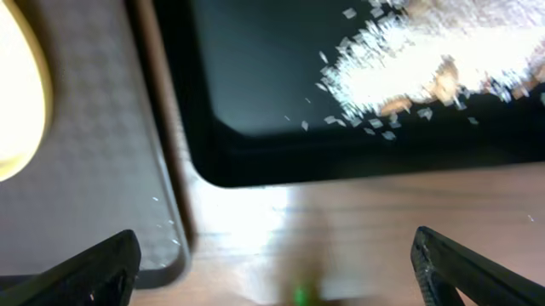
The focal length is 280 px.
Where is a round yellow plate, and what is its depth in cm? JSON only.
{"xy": [25, 80], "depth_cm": 19.6}
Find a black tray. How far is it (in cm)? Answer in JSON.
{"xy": [244, 45], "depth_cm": 18.7}
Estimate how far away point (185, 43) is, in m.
0.18
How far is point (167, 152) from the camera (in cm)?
22.4
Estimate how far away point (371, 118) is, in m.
0.20
